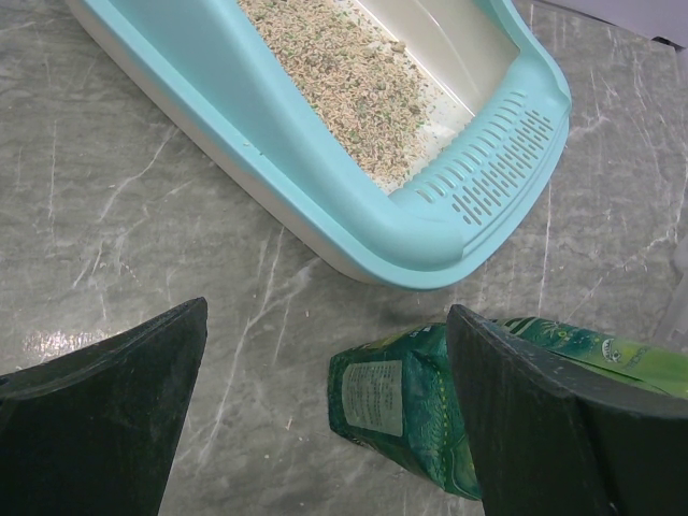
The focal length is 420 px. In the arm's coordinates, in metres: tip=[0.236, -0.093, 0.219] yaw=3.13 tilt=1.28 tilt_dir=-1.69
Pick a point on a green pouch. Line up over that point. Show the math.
Green pouch: at (392, 403)
Spot straight below the gripper: (243, 373)
Offset right in the picture ≈ 0.081 m
Offset up in the picture ≈ -0.024 m
Picture right, in the arm's axes = (cos(yaw), sin(yaw)) = (cos(3.13), sin(3.13)) = (-1.000, 0.012)
Picture up, in the arm's axes = (-sin(yaw), cos(yaw)) = (-0.012, -1.000)
Move = offset right × picture right + offset up × picture up = 0.081 × (-1.000, 0.012) + (-0.024) × (-0.012, -1.000) = (-0.081, 0.025) m
Goal = tip + move = (0.236, -0.093) + (-0.081, 0.025) = (0.155, -0.068) m
Distance to move = √((-0.081)² + 0.025²) = 0.085 m
Lined up to begin with (within 0.02 m)? 0.085 ≥ 0.02, so no
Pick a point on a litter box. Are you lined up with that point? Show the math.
Litter box: at (197, 56)
Spot straight below the gripper: (243, 373)
Offset right in the picture ≈ -0.066 m
Offset up in the picture ≈ 0.184 m
Picture right, in the arm's axes = (cos(yaw), sin(yaw)) = (cos(3.13), sin(3.13)) = (-1.000, 0.012)
Picture up, in the arm's axes = (-sin(yaw), cos(yaw)) = (-0.012, -1.000)
Move = offset right × picture right + offset up × picture up = -0.066 × (-1.000, 0.012) + 0.184 × (-0.012, -1.000) = (0.064, -0.185) m
Goal = tip + move = (0.236, -0.093) + (0.064, -0.185) = (0.300, -0.278) m
Distance to move = √(0.064² + (-0.185)²) = 0.196 m
Lined up (within 0.02 m)? 0.196 ≥ 0.02, so no
